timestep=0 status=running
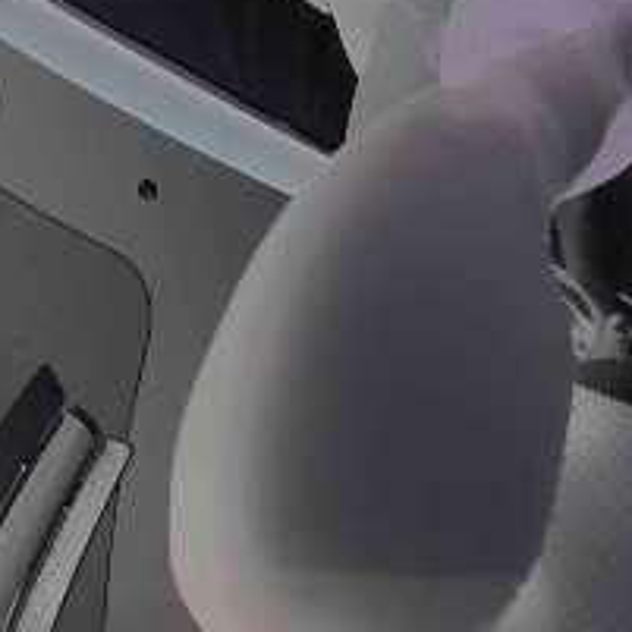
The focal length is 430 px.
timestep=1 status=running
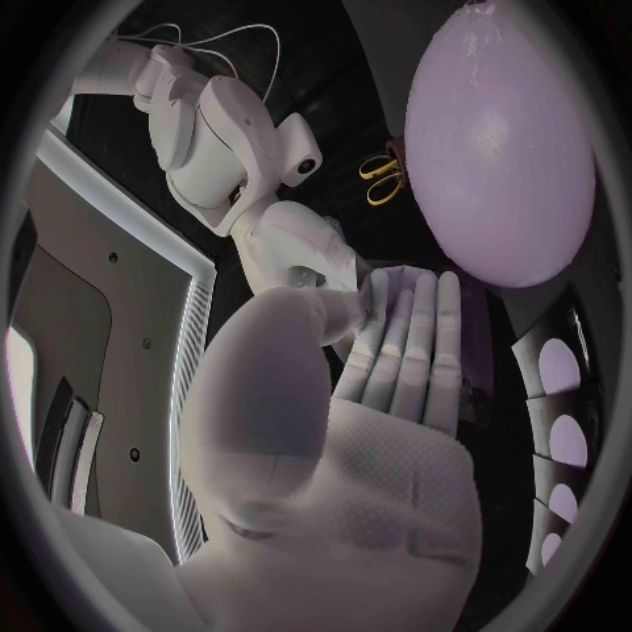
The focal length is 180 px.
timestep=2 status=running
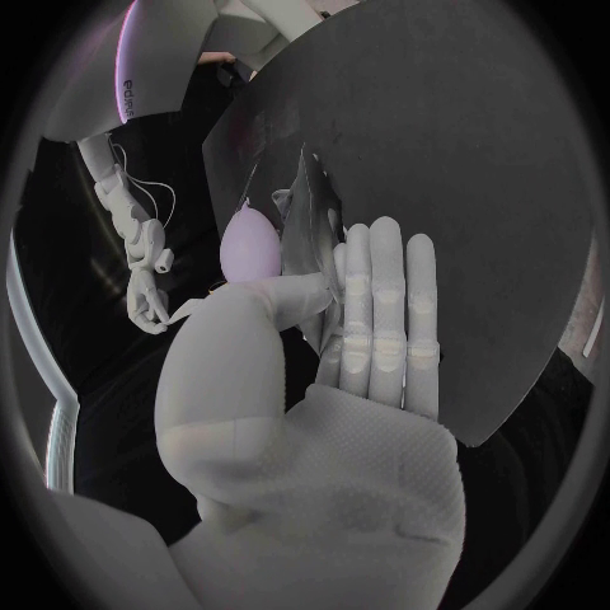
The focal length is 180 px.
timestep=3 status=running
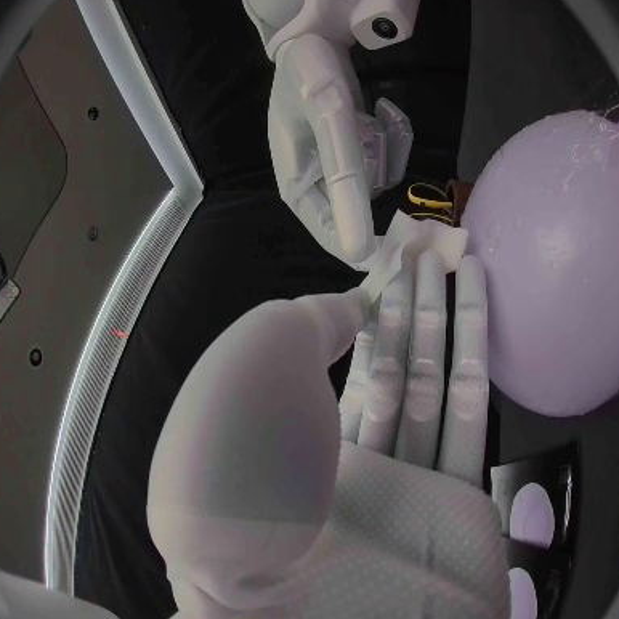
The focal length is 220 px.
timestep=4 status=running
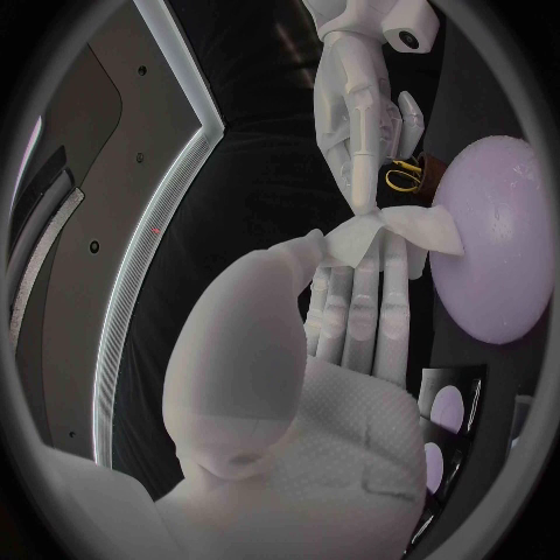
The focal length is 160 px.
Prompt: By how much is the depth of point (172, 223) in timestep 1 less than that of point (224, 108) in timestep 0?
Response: 0.50 m.

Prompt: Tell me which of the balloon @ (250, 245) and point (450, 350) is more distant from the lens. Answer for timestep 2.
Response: The balloon @ (250, 245).

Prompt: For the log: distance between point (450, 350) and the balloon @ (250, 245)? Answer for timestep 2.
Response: ~0.42 m.

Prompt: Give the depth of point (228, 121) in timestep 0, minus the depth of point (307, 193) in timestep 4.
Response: 0.79 m.

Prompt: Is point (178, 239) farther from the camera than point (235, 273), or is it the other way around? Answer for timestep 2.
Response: Point (178, 239).

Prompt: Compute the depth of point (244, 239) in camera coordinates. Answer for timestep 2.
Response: ~0.36 m.

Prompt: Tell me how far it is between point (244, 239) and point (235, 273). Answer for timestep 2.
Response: ~0.07 m.

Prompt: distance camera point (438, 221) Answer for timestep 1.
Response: ~0.11 m.

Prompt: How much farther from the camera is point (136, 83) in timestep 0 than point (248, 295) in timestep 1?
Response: 0.40 m.

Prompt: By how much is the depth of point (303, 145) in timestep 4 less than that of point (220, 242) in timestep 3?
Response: 0.26 m.

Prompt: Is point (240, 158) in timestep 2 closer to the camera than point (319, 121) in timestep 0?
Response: Yes.

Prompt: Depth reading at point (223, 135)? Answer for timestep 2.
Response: ~0.47 m.

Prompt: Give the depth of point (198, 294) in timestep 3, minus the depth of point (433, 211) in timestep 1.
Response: 0.88 m.

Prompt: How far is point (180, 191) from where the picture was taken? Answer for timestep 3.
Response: ~1.23 m.

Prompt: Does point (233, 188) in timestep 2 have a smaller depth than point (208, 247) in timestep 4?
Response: Yes.

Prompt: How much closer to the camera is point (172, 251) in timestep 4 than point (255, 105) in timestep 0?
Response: 0.58 m.

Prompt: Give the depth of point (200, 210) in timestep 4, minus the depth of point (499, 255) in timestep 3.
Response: 0.90 m.

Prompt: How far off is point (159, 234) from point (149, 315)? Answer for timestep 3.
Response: ~0.42 m.

